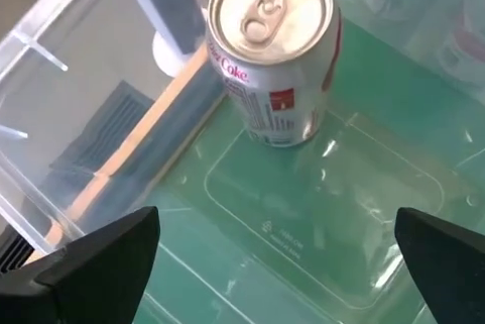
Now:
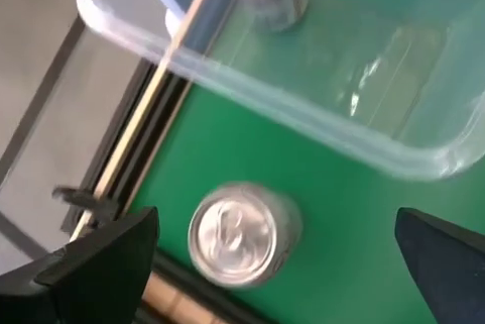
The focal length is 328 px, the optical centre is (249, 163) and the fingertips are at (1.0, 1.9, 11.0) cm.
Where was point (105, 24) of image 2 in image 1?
out of view
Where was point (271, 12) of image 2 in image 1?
[273, 135]
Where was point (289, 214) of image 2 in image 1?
out of view
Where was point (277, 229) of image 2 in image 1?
out of view
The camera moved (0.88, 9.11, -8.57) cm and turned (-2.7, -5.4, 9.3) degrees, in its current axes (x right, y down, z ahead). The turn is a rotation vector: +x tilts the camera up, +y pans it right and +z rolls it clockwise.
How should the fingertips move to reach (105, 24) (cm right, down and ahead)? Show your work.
Same point in image 1: out of view, so can't triangulate
Depth by eye ≈ 21.2 cm
Right of the camera ≈ -9.5 cm
Down from the camera ≈ -9.1 cm
Offset = (right, down, depth) - fingertips = (-9.5, -9.1, 21.2) - (1.0, 1.9, 11.0) = (-10.5, -11.0, 10.2) cm
Would closing now pinch that exact spot? no
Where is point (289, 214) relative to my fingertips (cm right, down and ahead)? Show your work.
Same point in image 1: out of view, so can't triangulate
Depth by eye ≈ 23.8 cm
Right of the camera = (x - centre x) * depth / focal length = (289 - 249) * 23.8 / 328 = 2.9 cm
Down from the camera = (y - centre y) * depth / focal length = (214 - 163) * 23.8 / 328 = 3.7 cm
Offset = (right, down, depth) - fingertips = (2.9, 3.7, 23.8) - (1.0, 1.9, 11.0) = (1.9, 1.8, 12.8) cm
Would closing now pinch that exact spot? no
